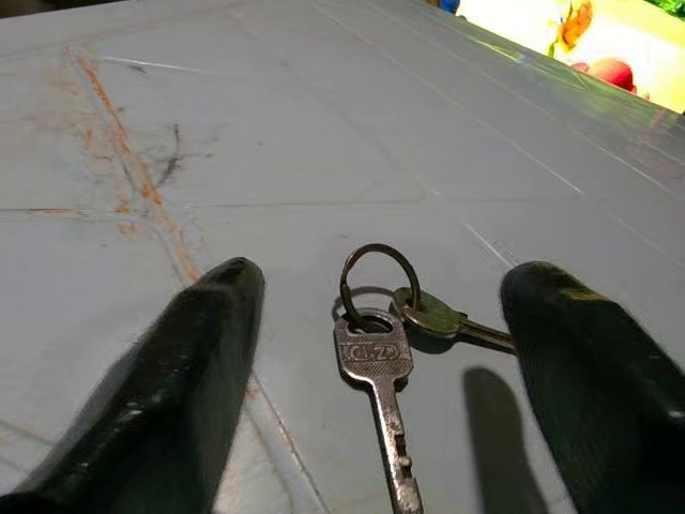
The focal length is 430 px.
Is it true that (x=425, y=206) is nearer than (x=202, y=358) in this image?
No

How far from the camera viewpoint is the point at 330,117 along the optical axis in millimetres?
225

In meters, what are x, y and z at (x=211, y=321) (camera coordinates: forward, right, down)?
(0.072, -0.022, 0.012)

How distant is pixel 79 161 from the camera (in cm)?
14.1

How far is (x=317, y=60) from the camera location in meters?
0.29

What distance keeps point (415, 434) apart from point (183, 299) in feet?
0.21

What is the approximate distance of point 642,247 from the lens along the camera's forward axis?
0.715ft

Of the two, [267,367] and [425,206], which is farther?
[425,206]

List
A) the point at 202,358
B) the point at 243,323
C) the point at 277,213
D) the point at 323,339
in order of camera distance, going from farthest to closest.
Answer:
the point at 277,213, the point at 323,339, the point at 243,323, the point at 202,358

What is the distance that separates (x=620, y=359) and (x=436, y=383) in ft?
0.19

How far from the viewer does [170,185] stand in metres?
0.14

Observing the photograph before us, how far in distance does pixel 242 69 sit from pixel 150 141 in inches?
3.92

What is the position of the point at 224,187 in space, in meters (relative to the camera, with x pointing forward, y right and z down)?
(0.152, -0.042, -0.022)

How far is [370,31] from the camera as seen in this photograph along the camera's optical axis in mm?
416

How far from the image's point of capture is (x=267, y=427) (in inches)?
3.74

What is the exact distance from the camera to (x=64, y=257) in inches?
4.41

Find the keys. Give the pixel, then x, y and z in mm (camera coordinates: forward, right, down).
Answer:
(387, 343), at (114, 12, 24)

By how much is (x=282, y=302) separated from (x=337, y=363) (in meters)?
0.02
